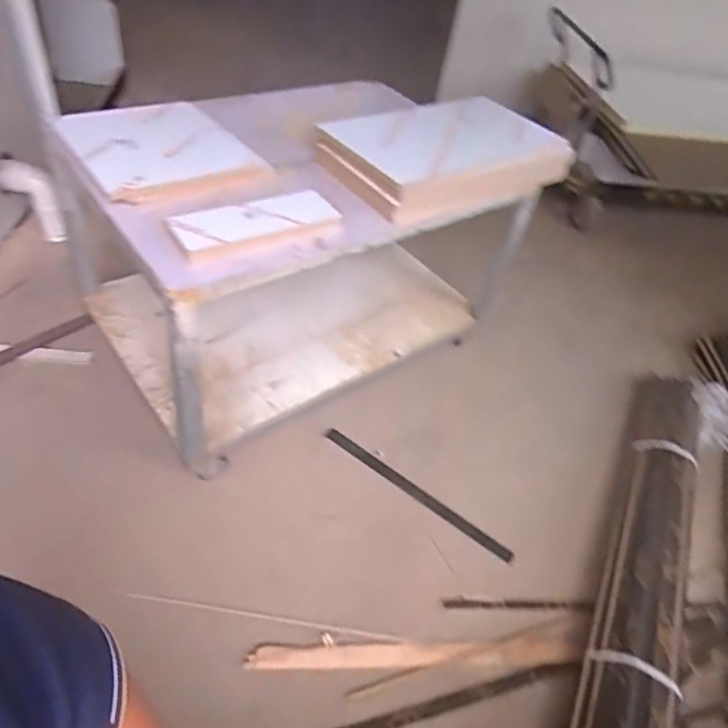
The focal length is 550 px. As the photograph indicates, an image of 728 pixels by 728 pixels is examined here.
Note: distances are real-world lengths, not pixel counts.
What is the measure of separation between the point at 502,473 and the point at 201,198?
1202 millimetres

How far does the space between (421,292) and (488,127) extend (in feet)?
2.169

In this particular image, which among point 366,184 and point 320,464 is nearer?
point 366,184

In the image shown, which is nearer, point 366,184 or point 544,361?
point 366,184

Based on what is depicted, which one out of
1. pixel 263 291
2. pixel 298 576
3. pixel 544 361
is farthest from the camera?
pixel 544 361

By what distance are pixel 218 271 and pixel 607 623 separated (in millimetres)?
1254

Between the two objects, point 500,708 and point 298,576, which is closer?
point 500,708

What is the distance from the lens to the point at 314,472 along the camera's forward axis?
1.776 metres

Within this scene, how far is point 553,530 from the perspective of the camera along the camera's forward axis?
1.660 m

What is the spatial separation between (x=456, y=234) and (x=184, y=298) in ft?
3.558

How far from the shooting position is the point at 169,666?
1.271 metres

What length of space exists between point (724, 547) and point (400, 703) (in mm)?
1086

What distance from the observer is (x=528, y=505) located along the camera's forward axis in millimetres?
1707

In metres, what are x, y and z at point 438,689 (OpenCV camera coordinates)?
(0.179, 0.784, 1.333)

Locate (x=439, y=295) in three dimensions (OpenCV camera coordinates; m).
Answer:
(0.282, -0.255, 2.061)

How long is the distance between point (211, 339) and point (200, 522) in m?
0.593

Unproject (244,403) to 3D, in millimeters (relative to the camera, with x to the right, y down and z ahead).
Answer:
(-351, 115, 1626)

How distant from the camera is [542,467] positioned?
71.48 inches

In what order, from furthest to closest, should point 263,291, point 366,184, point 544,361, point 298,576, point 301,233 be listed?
1. point 544,361
2. point 263,291
3. point 298,576
4. point 366,184
5. point 301,233

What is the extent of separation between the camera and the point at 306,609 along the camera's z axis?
1.616 m

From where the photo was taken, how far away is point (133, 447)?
1919 millimetres

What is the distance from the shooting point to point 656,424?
1922 mm

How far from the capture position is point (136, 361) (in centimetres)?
167.9
